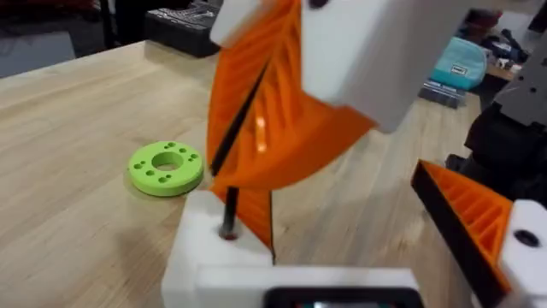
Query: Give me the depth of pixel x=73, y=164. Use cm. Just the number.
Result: 38.5
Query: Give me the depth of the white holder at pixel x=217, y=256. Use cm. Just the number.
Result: 11.2
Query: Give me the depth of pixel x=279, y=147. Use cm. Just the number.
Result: 11.2
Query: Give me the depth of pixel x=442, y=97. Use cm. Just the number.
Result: 72.9
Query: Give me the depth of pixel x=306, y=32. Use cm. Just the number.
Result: 10.2
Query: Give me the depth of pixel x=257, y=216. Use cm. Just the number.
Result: 13.4
